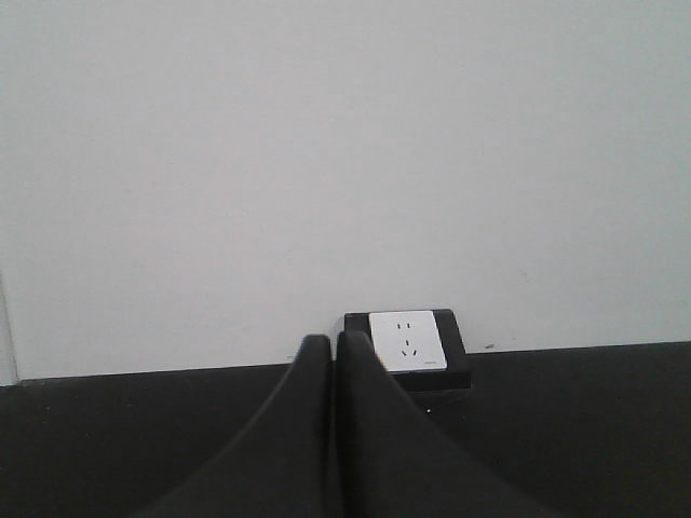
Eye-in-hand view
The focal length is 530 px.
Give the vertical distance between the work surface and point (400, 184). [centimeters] 24.2
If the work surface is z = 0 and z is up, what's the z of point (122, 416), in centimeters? 0.0
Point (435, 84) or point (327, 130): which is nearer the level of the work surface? point (327, 130)
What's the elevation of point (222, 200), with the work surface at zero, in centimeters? 22.7
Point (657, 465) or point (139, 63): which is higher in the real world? point (139, 63)
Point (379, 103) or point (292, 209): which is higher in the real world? point (379, 103)
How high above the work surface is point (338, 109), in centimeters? 33.9
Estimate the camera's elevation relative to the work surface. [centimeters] 33.8
